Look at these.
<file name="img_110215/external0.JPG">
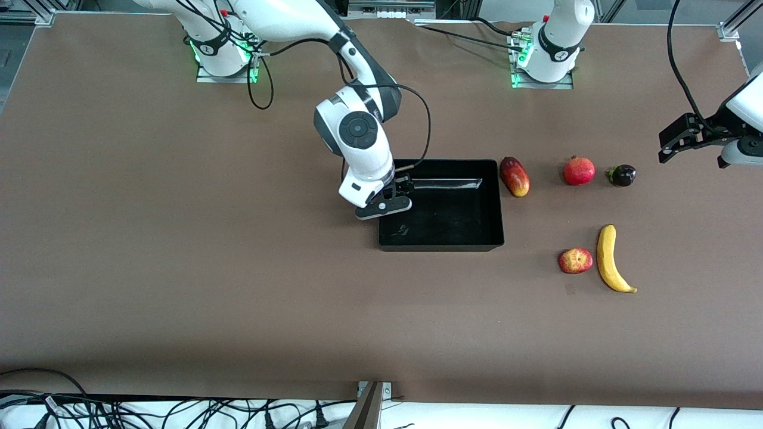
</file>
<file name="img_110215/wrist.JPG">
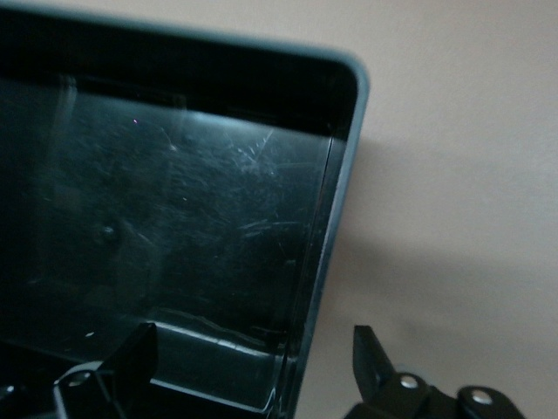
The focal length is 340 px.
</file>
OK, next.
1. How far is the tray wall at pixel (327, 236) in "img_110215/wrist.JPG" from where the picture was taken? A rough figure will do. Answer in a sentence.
Judging by eye, the tray wall at pixel (327, 236) in "img_110215/wrist.JPG" is 0.14 m from the camera.
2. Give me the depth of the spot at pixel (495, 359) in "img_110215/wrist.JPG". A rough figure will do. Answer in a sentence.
Relative to the camera, the spot at pixel (495, 359) in "img_110215/wrist.JPG" sits at a depth of 0.23 m.
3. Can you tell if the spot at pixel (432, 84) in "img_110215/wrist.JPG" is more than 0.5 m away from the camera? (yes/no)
No
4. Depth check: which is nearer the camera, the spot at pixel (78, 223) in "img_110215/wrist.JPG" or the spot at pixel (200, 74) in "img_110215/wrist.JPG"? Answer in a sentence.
Of the spot at pixel (78, 223) in "img_110215/wrist.JPG" and the spot at pixel (200, 74) in "img_110215/wrist.JPG", the camera is closer to the spot at pixel (200, 74) in "img_110215/wrist.JPG".
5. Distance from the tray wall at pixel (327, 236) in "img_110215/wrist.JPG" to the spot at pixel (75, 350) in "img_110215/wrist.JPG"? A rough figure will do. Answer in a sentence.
The straight-line distance between the spot at pixel (75, 350) in "img_110215/wrist.JPG" and the tray wall at pixel (327, 236) in "img_110215/wrist.JPG" is 0.25 m.
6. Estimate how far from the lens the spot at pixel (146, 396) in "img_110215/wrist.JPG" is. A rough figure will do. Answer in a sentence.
Looking through the camera, the spot at pixel (146, 396) in "img_110215/wrist.JPG" is about 0.24 m away.
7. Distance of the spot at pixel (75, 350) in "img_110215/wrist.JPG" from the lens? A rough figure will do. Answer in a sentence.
From the lens, the spot at pixel (75, 350) in "img_110215/wrist.JPG" is about 0.27 m away.
